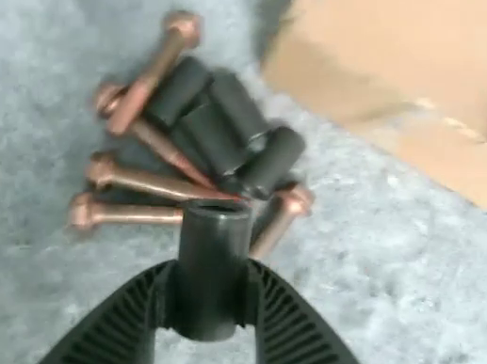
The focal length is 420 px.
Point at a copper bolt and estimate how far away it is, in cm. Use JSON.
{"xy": [297, 197], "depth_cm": 19.7}
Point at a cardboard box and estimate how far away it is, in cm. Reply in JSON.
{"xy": [379, 45], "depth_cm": 23.6}
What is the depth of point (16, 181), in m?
0.190
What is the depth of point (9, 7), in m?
0.206
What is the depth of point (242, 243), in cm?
11.8
